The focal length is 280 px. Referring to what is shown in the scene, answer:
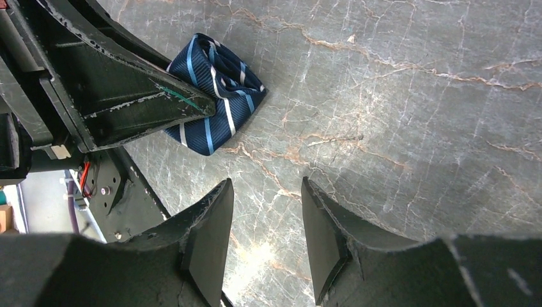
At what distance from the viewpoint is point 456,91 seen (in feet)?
0.423

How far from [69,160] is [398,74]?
35.5 cm

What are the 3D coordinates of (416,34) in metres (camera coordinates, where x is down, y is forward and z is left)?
(-0.060, 0.137, -0.073)

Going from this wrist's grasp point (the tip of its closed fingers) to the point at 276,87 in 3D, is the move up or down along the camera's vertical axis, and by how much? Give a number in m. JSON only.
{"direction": "up", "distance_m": 0.062}

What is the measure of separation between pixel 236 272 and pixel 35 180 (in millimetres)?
490

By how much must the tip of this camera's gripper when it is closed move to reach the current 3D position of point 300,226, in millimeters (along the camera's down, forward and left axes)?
(31, 33, -22)

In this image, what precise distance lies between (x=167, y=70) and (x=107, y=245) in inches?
6.24

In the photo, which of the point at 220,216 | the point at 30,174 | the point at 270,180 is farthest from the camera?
the point at 30,174

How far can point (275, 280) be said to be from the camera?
198 millimetres

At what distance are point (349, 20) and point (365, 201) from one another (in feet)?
0.339

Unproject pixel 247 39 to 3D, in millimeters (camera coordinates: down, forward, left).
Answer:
(-83, 200, 16)

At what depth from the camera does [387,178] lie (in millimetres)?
149

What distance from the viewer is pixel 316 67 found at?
0.555 feet

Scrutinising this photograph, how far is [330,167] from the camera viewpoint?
168mm

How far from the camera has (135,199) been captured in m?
0.300

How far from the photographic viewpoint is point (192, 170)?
0.244 m

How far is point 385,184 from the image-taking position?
0.150 meters

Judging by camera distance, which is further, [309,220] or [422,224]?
[422,224]

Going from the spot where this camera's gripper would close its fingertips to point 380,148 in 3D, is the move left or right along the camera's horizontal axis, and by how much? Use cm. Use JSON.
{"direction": "right", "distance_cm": 6.2}

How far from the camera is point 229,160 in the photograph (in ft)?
0.710

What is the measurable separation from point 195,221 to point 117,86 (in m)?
0.116

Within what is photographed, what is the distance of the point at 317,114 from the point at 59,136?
150 mm

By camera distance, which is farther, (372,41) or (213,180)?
(213,180)

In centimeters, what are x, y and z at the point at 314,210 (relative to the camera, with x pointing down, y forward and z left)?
(2.1, 10.3, -1.7)

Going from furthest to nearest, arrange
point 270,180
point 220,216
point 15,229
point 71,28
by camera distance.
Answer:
point 15,229
point 270,180
point 71,28
point 220,216

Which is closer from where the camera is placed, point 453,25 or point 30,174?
point 453,25

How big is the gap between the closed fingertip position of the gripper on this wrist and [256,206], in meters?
0.059
